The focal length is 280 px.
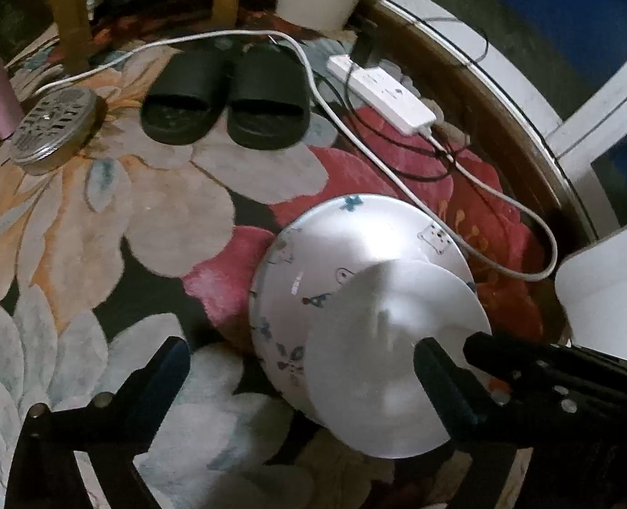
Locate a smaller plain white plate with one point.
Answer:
(388, 359)

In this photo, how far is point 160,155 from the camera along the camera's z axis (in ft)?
0.839

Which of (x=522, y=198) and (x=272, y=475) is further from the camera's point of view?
(x=522, y=198)

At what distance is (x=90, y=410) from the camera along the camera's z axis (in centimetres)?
5.6

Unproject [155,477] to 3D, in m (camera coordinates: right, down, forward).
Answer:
(-0.130, 0.185, 0.147)

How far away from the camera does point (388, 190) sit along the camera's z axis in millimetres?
317

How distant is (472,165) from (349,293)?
0.395 m

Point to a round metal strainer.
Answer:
(54, 126)

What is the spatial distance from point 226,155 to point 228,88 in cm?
9.3

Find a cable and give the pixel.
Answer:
(500,195)

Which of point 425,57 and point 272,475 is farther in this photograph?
point 425,57

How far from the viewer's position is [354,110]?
0.355m

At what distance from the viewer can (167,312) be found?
0.674ft

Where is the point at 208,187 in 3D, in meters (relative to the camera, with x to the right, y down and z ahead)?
(-0.103, -0.067, 0.257)

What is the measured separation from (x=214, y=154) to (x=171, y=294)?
156 mm

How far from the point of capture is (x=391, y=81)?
383 mm

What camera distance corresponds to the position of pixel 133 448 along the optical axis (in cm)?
5.4

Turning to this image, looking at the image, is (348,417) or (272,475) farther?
(272,475)

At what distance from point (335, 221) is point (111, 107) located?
33.5 centimetres

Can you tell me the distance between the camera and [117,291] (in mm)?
198

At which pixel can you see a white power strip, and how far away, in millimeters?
(381, 90), 361 millimeters
